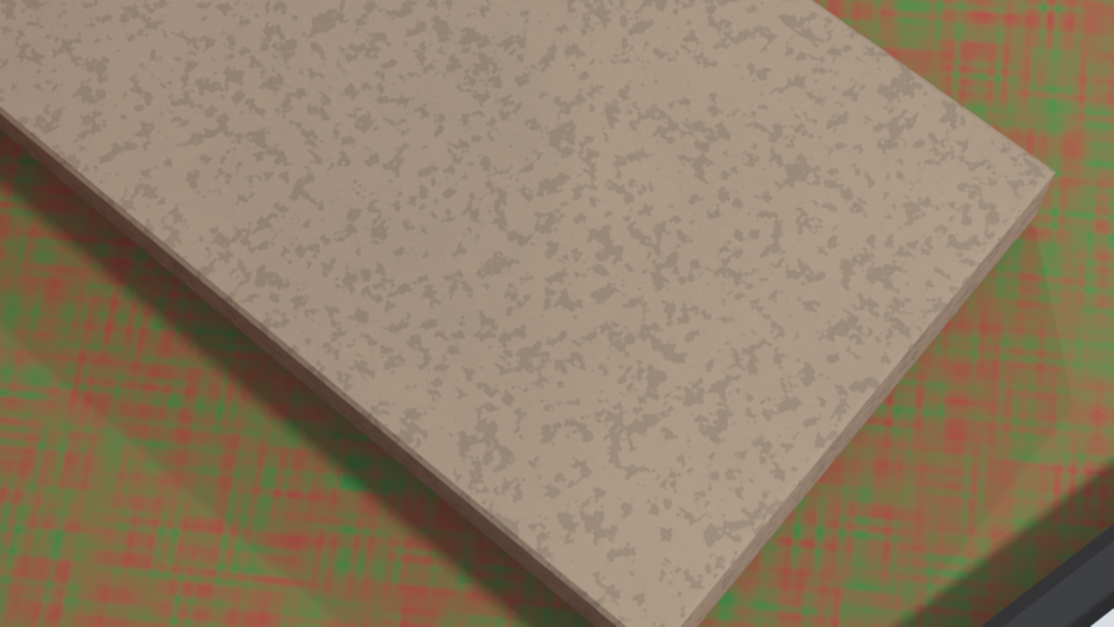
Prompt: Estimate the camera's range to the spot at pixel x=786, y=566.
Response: about 302 millimeters

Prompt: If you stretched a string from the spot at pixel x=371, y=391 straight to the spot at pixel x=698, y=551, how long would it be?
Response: about 54 millimeters

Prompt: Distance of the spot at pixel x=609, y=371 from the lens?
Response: about 292 millimeters

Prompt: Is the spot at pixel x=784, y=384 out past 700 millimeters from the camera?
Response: no

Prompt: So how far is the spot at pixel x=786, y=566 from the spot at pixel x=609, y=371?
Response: about 42 millimeters

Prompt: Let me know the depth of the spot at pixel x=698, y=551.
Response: about 283 millimeters

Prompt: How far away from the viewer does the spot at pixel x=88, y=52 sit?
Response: about 314 millimeters

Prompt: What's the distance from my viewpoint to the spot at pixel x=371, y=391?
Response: about 293 millimeters

